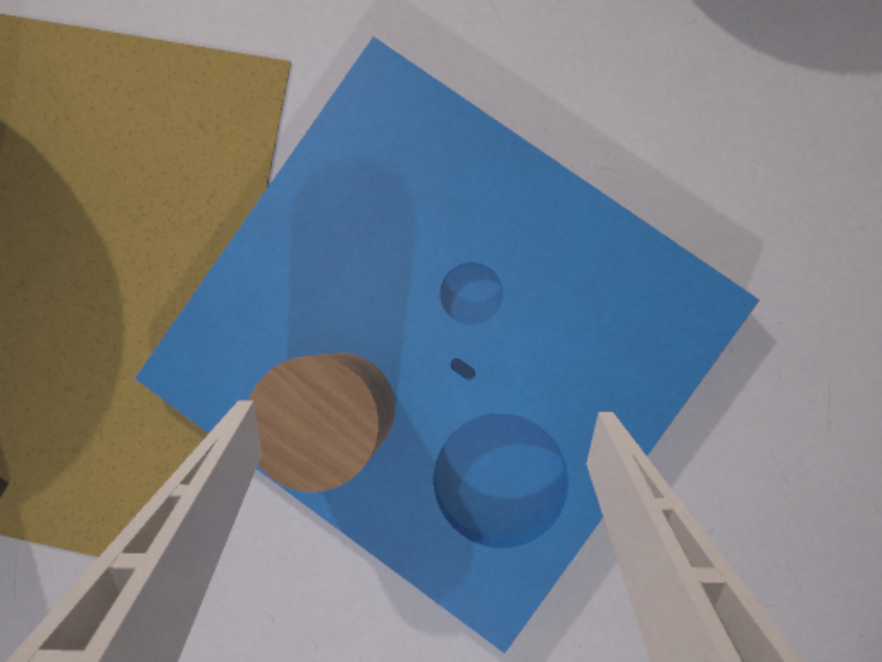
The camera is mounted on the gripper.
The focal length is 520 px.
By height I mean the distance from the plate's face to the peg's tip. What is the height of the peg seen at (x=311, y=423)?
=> Around 37 mm.
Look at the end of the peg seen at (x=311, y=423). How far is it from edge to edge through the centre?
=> Around 43 mm.
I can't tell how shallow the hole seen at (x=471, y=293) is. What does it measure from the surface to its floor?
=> Around 5 mm.
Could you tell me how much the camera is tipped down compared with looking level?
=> Around 87 degrees.
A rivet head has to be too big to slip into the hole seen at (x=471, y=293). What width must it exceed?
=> Around 24 mm.
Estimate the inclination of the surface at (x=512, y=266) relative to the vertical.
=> Around 90 degrees.
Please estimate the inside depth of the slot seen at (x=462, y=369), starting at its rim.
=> Around 9 mm.
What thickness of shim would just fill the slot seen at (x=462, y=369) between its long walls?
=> Around 5 mm.
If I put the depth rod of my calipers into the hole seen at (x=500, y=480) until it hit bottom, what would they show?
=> Around 11 mm.
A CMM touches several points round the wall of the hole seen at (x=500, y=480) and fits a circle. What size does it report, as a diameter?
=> Around 51 mm.
